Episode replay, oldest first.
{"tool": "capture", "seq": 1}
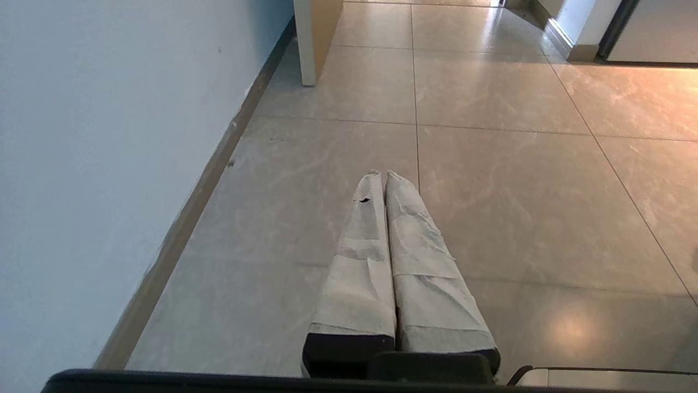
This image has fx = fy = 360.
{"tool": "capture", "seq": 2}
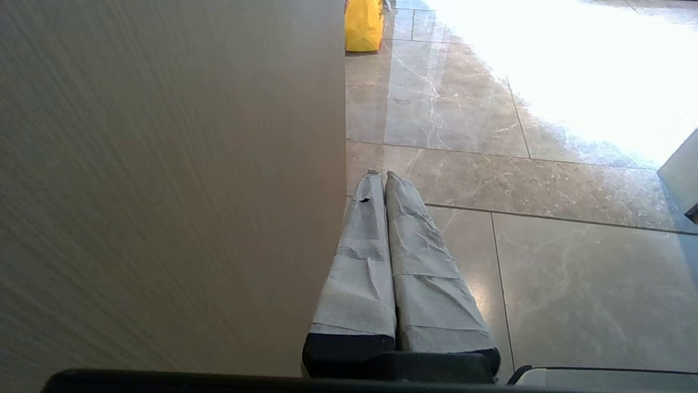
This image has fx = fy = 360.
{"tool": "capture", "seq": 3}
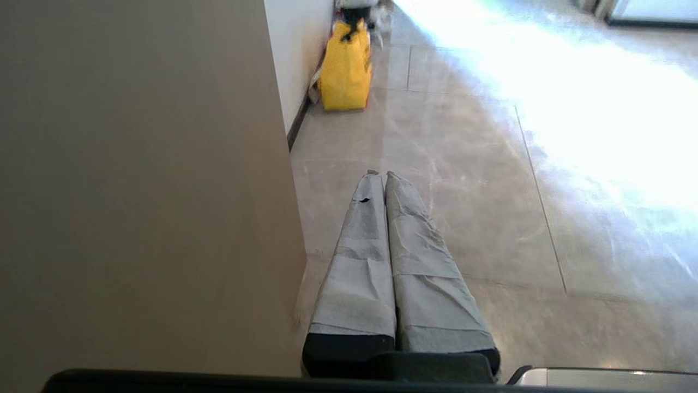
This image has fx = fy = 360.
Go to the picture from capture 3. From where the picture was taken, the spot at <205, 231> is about 26.5 centimeters away.
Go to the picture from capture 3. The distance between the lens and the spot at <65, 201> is 14.5 centimeters.
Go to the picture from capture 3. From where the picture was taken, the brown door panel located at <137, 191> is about 18.7 centimeters away.
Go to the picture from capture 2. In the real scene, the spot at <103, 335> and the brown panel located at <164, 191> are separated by 6.8 centimeters, point to point.
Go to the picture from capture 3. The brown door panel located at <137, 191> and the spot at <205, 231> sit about 8.3 centimeters from each other.
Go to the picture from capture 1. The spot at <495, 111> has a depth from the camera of 133.3 centimeters.
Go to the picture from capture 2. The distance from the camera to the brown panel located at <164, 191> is 17.5 centimeters.
